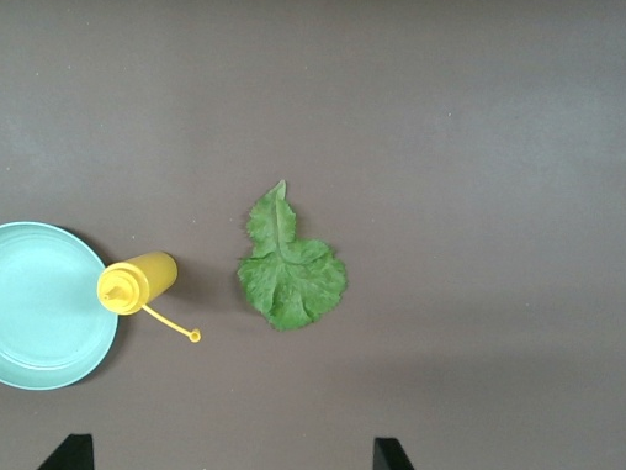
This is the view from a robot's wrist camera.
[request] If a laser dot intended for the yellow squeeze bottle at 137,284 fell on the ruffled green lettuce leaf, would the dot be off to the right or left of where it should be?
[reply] right
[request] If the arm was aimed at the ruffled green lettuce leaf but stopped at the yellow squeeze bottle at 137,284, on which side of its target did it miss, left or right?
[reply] left
